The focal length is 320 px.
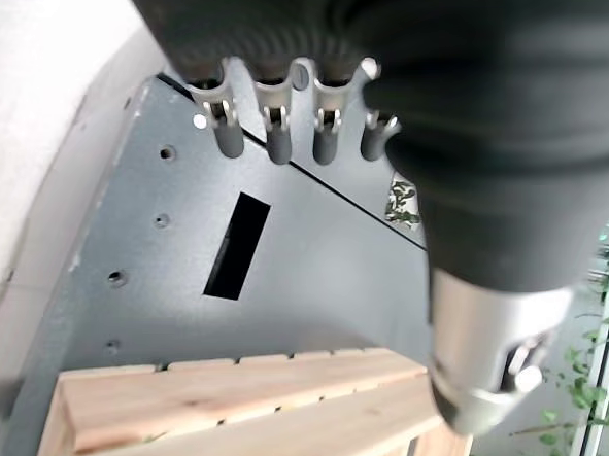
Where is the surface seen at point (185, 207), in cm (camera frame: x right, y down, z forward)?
(-9.7, -1.6, 27.0)

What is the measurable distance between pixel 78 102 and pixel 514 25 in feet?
2.39

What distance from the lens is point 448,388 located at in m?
0.09

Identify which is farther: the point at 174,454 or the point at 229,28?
the point at 174,454

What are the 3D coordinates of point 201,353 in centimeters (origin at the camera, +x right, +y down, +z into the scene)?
(-9.1, 11.1, 27.9)

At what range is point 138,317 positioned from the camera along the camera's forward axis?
0.25 meters

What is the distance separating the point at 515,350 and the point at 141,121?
26.7 centimetres

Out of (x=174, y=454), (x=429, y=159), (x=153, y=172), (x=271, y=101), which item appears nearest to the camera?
(x=429, y=159)

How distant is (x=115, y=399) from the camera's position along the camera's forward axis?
19.5 cm

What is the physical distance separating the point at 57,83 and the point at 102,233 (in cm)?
51.5

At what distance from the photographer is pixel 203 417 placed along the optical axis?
196 mm

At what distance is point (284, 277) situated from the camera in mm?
340

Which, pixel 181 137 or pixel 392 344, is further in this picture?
pixel 392 344

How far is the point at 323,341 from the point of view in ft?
1.26

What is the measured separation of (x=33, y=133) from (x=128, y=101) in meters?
0.42

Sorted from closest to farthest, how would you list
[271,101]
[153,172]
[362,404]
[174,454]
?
[271,101], [174,454], [153,172], [362,404]

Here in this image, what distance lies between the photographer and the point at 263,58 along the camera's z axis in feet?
0.28

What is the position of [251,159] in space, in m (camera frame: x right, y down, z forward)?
(-0.049, -0.064, 0.311)

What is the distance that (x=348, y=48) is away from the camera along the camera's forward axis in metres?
0.07

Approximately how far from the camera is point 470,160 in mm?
55

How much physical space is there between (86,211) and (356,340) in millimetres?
337

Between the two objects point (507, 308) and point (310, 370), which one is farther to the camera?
point (310, 370)

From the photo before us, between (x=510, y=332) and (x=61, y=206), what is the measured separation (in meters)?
0.38
